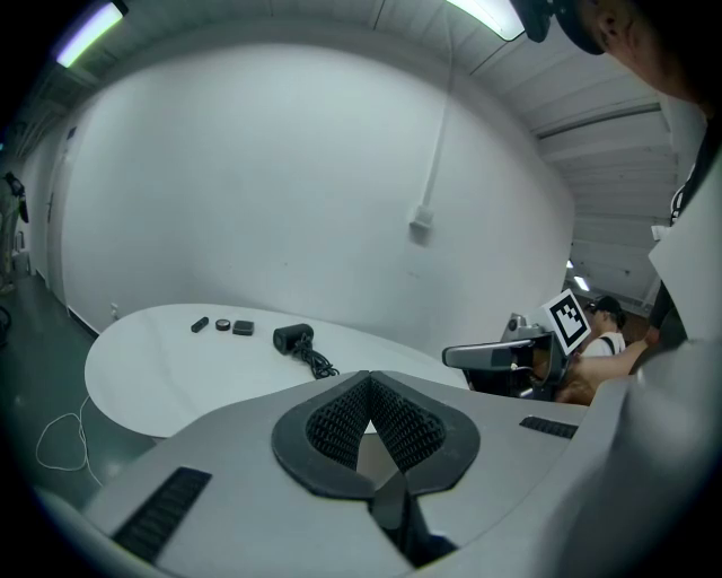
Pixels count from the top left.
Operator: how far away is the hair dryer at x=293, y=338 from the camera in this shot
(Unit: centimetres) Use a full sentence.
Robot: The range from the camera to the hair dryer at x=293, y=338 is 47.5 centimetres.
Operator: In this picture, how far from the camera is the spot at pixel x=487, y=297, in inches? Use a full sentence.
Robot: The depth of the spot at pixel x=487, y=297 is 36.9 inches.
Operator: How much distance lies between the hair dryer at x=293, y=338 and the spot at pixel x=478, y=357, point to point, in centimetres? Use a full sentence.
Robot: The distance from the hair dryer at x=293, y=338 to the spot at pixel x=478, y=357 is 46.5 centimetres.
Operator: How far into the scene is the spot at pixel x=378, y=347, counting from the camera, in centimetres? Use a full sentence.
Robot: Measured from the camera, the spot at pixel x=378, y=347 is 68.1 centimetres away.
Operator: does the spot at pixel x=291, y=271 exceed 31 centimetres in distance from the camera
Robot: Yes.
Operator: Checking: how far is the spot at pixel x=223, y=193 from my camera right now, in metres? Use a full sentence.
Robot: The spot at pixel x=223, y=193 appears at a camera distance of 0.555 metres.
